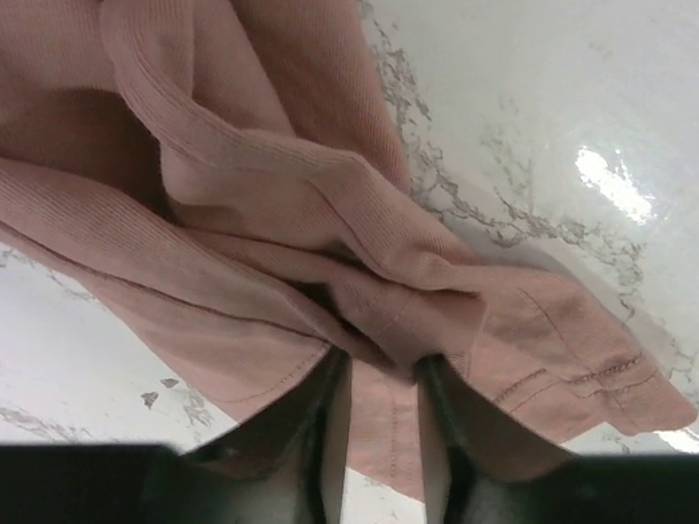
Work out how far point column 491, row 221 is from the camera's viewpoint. 136 mm
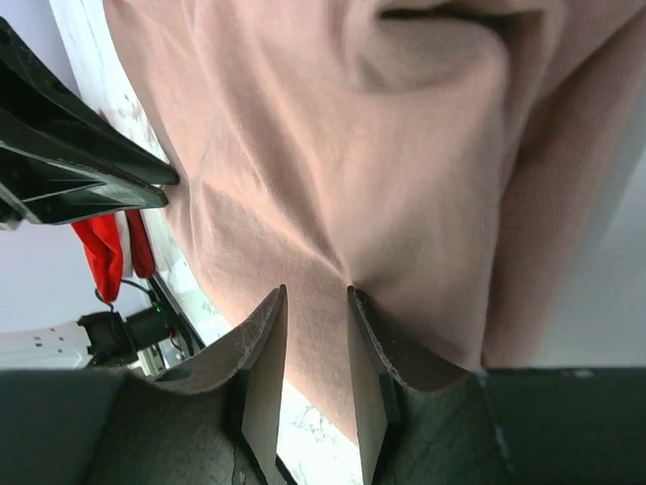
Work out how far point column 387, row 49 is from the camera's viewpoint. 92 mm
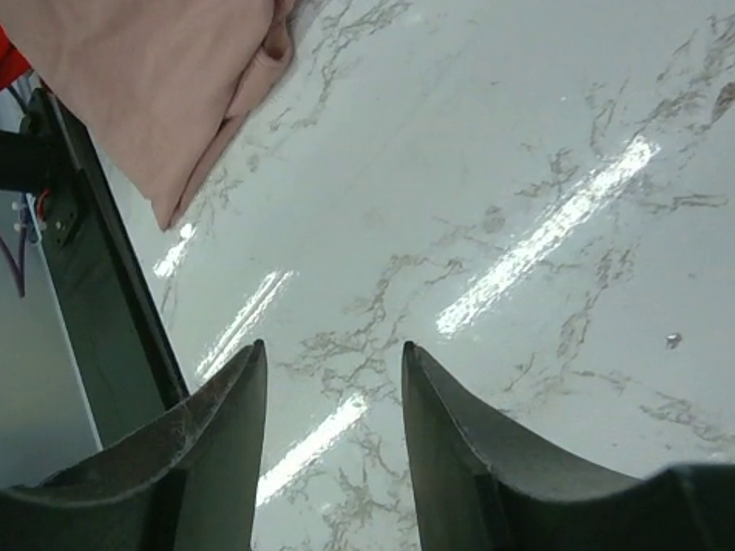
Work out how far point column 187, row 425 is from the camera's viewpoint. 95 mm
